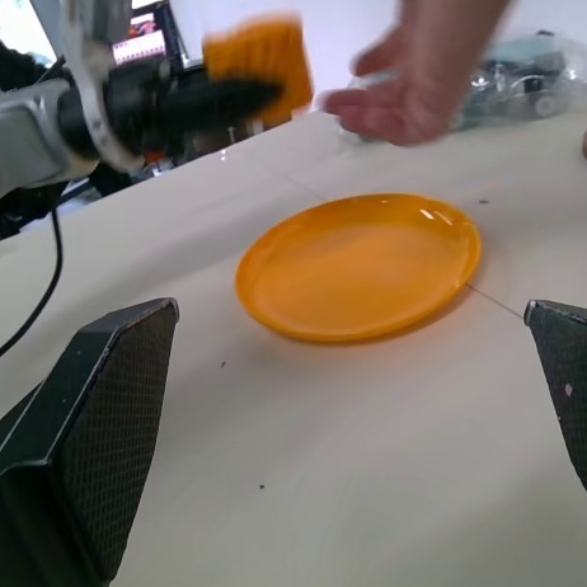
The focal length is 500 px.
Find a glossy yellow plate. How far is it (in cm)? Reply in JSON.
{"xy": [357, 268], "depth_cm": 40.9}
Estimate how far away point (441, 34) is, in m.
0.23
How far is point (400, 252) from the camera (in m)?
0.41
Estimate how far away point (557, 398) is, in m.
0.09
